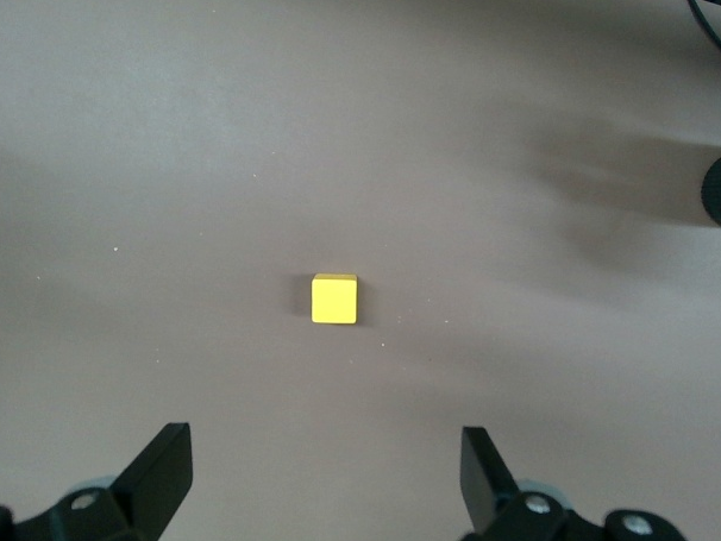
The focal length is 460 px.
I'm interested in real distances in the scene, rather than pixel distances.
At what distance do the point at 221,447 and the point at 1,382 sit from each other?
0.285m

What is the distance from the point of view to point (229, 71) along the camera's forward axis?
0.526 meters

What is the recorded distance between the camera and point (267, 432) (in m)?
0.580

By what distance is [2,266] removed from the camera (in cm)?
55.1

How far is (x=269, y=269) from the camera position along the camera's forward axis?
55.4cm

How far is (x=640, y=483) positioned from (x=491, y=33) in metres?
0.593

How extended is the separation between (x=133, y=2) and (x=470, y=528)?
76.1 centimetres

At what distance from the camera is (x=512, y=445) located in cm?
58.5

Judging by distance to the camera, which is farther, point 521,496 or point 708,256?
point 708,256

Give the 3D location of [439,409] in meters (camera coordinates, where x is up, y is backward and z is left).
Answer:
(-0.175, -0.578, -0.099)

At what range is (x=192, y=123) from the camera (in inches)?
20.95

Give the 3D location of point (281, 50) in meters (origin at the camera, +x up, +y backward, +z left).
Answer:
(0.251, -0.523, 0.090)

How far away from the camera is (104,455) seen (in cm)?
58.3

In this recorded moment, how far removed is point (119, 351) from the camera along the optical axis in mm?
565

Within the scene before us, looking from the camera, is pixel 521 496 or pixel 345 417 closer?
pixel 521 496

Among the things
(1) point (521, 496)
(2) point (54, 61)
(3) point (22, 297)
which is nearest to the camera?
(1) point (521, 496)

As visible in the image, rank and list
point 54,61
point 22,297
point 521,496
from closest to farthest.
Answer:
point 521,496, point 54,61, point 22,297

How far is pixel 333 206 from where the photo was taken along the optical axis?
0.546 metres

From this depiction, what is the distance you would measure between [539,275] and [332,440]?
1.081 ft

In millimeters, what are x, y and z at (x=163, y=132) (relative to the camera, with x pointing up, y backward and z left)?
(161, -533, 229)

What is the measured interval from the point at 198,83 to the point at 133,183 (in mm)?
139

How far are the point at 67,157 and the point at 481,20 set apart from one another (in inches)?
19.90

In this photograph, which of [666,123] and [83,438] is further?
[83,438]
